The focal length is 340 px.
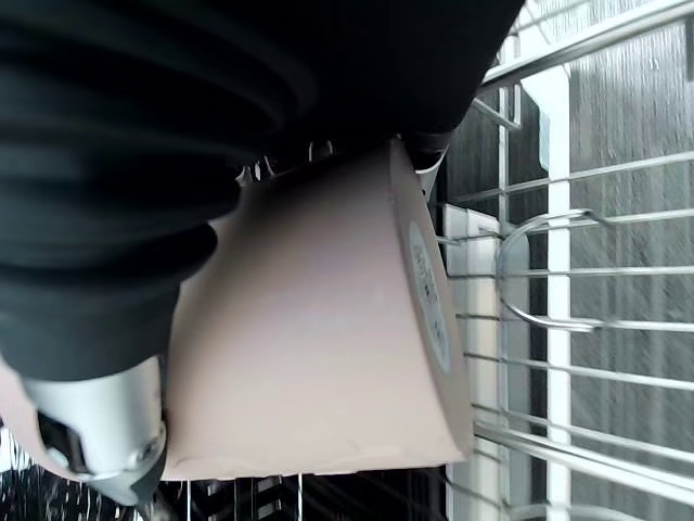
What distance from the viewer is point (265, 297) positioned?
84 mm

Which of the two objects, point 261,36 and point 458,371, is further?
point 458,371

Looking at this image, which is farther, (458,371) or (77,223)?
(458,371)

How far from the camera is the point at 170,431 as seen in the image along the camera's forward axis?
94mm

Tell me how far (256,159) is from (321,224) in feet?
0.080

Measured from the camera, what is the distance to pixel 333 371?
80 mm

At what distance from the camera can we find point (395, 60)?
6.3cm

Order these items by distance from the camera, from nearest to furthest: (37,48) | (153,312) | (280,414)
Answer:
(37,48) → (153,312) → (280,414)

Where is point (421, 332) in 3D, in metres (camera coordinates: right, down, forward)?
(0.020, 0.012, 0.075)

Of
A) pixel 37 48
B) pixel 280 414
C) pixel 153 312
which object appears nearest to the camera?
pixel 37 48

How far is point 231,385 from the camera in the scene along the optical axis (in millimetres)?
86

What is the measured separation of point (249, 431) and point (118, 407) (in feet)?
0.108

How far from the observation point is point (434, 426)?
78mm

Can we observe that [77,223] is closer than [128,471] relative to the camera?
Yes

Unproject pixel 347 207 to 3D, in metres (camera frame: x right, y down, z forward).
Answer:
(0.004, -0.017, 0.082)

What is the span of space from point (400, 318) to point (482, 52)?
5.2 cm

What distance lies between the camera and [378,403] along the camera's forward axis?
79mm

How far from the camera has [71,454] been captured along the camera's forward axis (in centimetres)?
7.4

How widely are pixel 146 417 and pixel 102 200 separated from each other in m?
0.053

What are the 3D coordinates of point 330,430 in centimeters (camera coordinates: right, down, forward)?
(0.0, 3.8, 8.5)

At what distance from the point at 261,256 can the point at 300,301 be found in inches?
0.64

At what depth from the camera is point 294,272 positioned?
0.272ft
